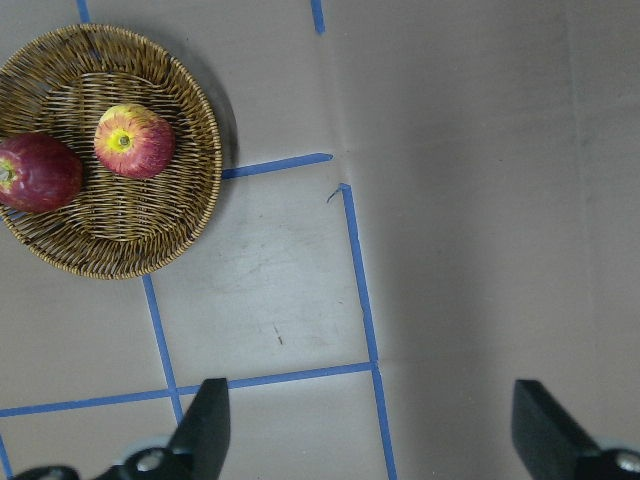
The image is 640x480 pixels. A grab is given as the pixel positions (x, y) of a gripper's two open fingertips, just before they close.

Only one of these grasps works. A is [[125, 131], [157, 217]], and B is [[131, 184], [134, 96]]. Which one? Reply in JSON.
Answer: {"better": "B", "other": "finger_hits_object"}

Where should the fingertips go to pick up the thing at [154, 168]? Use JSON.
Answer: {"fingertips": [[139, 95], [141, 188]]}

